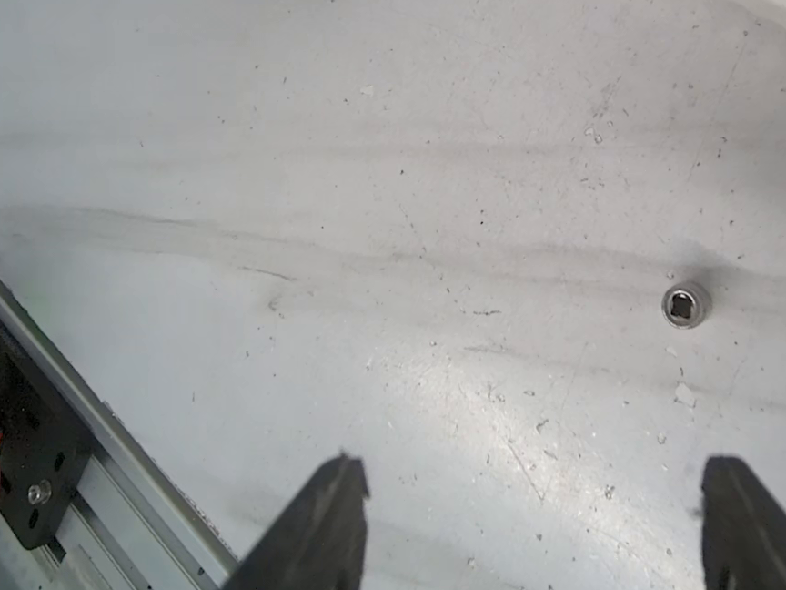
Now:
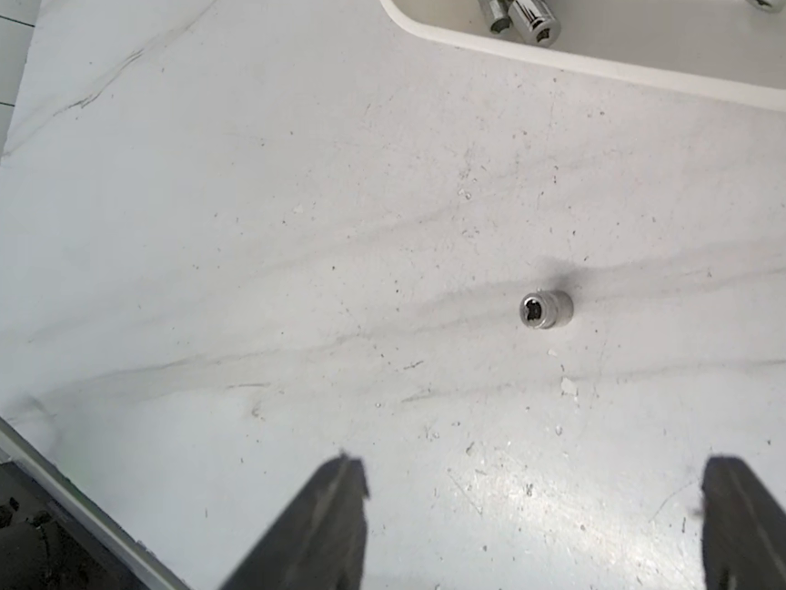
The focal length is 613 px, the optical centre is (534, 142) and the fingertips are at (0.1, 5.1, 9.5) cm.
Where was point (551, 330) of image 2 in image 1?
[679, 327]
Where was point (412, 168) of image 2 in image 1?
[529, 86]
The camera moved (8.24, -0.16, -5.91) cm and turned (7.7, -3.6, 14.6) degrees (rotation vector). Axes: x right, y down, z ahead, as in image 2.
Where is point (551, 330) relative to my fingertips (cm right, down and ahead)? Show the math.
Match in image 1: (679, 327)
Lens distortion: small
With the camera's turn undone = (679, 327) rotated by (-7.7, 3.6, -14.6) degrees = (784, 373)
Shift in x = 784 − 551 = 233 px
Pixels from centre = 784 − 534 = 250 px
Depth = (focal length × move right − pixels from centre × move ahead) / shift = (613 × 8.24 − 250 × (-5.91)) / 233 = (5051.12 − (-1477.5)) / 233 = 6528.62 / 233 = 28.0 cm
Right of the camera ≈ 0.8 cm
Down from the camera ≈ 8.0 cm
From the fingertips = (right, down, depth) − fingertips = (0.8, 8.0, 28.0) − (0.1, 5.1, 9.5) = (0.7, 2.9, 18.5) cm
Between the fingers? no
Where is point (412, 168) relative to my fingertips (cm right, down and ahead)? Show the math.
Match in image 1: (529, 86)
Lens distortion: small
With the camera's turn undone = (529, 86) rotated by (-7.7, 3.6, -14.6) degrees = (564, 166)
Shift in x = 564 − 412 = 152 px
Pixels from centre = 564 − 534 = 30 px
Depth = (focal length × move right − pixels from centre × move ahead) / shift = (613 × 8.24 − 30 × (-5.91)) / 152 = (5051.12 − (-177.3)) / 152 = 5228.42 / 152 = 34.4 cm
Right of the camera = (x − centre x) × depth / focal length = (412 − 534) × 34.4 / 613 = -6.8 cm
Down from the camera = (y − centre y) × depth / focal length = (168 − 142) × 34.4 / 613 = 1.5 cm
From the fingertips = (right, down, depth) − fingertips = (-6.8, 1.5, 34.4) − (0.1, 5.1, 9.5) = (-6.9, -3.6, 24.9) cm
Between the fingers? no
